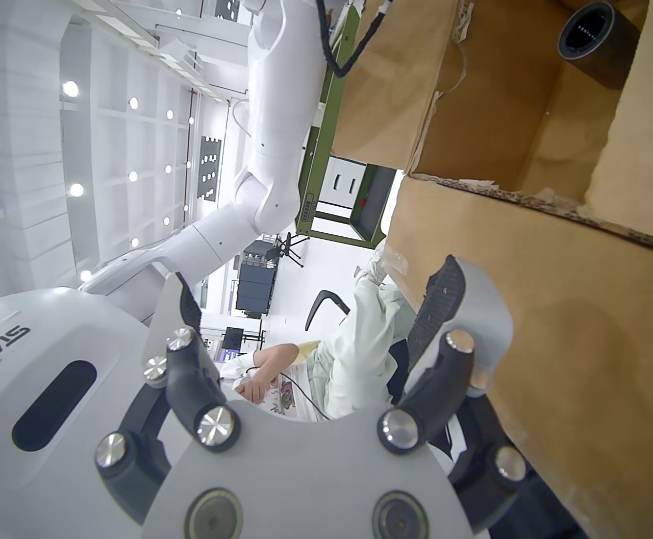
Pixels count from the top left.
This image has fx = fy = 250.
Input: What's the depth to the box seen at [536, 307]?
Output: 13 centimeters
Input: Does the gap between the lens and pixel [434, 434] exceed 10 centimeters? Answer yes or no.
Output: no
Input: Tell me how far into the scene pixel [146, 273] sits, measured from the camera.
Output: 36 centimeters
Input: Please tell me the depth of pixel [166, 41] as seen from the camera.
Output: 447 centimeters
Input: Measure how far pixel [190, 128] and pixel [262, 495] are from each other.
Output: 797 centimeters
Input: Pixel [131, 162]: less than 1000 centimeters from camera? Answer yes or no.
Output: yes
